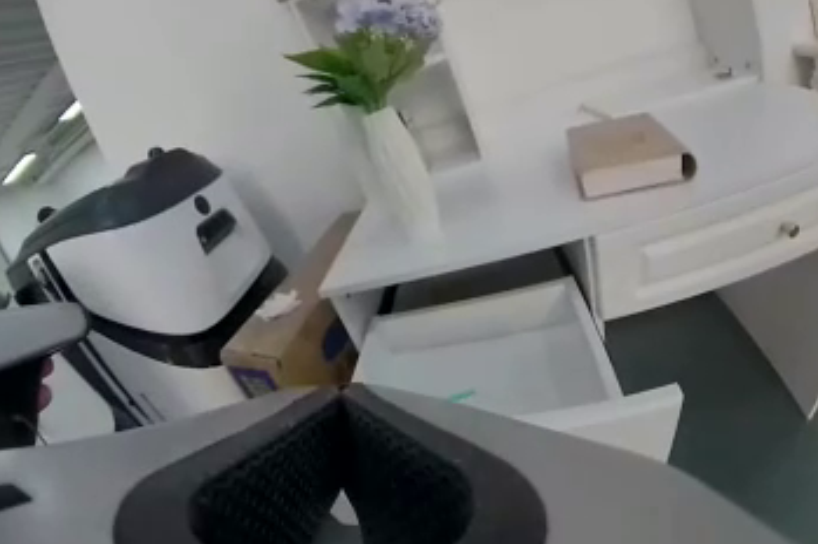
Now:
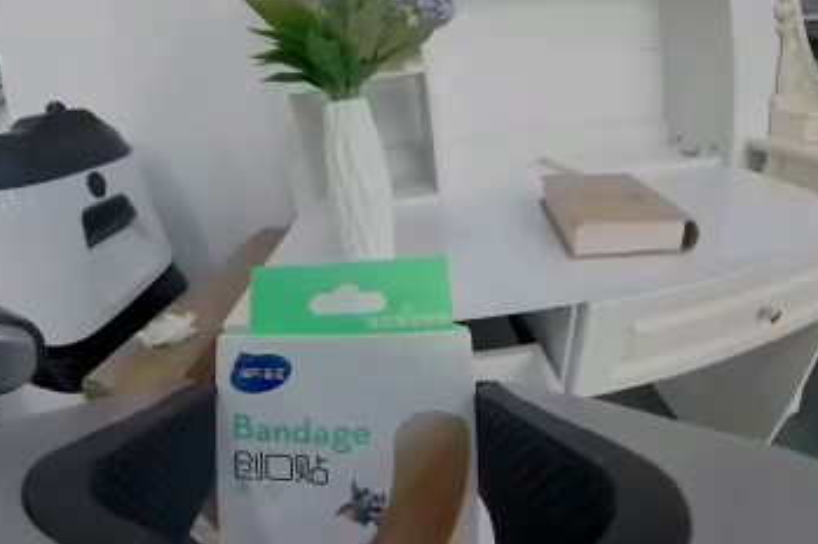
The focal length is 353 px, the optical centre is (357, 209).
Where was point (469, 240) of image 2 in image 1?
[503, 198]
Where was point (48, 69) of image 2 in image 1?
[130, 115]
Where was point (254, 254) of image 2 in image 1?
[334, 239]
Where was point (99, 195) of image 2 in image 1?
[206, 213]
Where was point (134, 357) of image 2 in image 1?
[256, 328]
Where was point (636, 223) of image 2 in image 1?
[637, 163]
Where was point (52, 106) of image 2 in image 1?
[153, 152]
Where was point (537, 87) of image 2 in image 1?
[563, 41]
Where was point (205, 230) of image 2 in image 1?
[293, 226]
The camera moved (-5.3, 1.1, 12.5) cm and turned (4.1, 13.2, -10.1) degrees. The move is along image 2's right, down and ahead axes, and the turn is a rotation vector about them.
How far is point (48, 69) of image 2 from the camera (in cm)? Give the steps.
Match in image 1: (130, 115)
Lens distortion: too large to triangulate
Depth ≈ 88.8 cm
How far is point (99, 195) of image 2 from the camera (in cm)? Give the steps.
Match in image 1: (206, 213)
Lens distortion: too large to triangulate
Depth ≈ 62.3 cm
